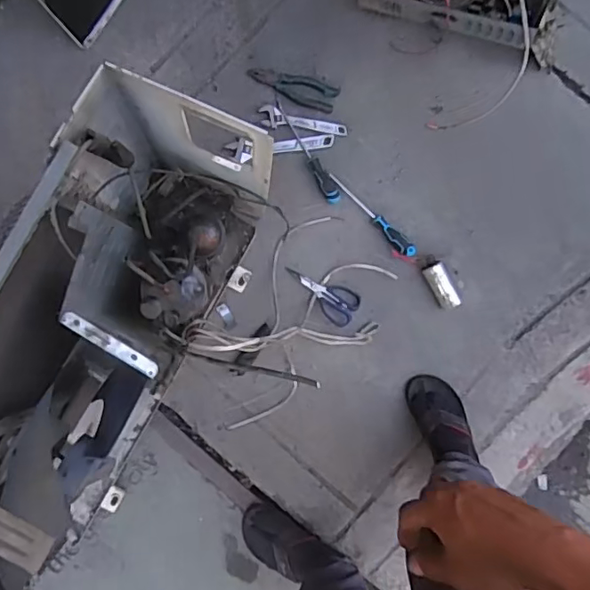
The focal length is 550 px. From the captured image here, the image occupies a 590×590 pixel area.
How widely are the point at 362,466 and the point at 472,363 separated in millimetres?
326

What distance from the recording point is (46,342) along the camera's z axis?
104.8cm

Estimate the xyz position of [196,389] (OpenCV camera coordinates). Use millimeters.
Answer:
(-213, 201, 1179)

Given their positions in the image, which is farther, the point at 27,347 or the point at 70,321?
the point at 27,347

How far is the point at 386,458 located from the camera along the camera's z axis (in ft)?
4.030

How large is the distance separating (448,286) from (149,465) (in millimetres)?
748

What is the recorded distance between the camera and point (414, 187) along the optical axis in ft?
4.057

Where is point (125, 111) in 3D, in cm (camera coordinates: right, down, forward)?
(-25.8, -28.0, 80.7)

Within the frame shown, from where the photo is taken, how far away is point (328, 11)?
1172mm

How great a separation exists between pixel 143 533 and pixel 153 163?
2.612ft

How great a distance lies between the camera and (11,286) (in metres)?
0.686

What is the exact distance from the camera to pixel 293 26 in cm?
119.4

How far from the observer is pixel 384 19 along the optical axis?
1134mm

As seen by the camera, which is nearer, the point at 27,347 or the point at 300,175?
the point at 27,347

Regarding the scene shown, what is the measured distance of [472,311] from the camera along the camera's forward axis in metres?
1.240

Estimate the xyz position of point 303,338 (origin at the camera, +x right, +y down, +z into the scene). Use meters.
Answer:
(0.015, 0.092, 1.188)

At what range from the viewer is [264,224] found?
3.847 ft

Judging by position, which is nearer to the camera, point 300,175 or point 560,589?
point 560,589

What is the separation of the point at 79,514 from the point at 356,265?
0.788 meters

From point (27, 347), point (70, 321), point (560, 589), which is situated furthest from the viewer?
point (27, 347)

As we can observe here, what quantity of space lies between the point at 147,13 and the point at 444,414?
1091 mm

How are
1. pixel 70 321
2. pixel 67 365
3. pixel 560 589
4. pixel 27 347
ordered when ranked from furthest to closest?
pixel 67 365
pixel 27 347
pixel 70 321
pixel 560 589

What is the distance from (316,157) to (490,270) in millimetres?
452
